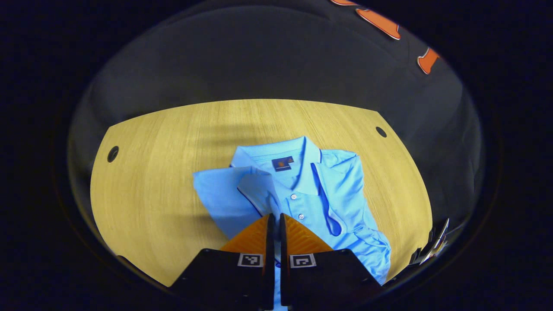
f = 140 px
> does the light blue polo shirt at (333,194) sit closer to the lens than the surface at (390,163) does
Yes
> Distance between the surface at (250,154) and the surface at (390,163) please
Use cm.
38.7cm
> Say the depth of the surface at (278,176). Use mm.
224mm
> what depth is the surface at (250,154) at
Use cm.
23.7cm
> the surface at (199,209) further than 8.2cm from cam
Yes
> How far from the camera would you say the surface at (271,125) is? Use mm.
294mm
